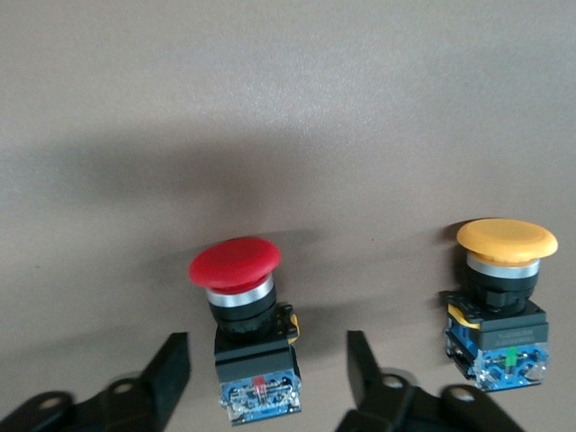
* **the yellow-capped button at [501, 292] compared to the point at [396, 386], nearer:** the point at [396, 386]
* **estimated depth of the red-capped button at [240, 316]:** 14.0 centimetres
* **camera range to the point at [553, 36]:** 15.1 centimetres
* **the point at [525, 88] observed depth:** 15.6 centimetres
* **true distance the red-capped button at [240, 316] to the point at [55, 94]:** 11.5 centimetres
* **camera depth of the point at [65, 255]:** 15.3 centimetres
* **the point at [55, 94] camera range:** 13.8 centimetres
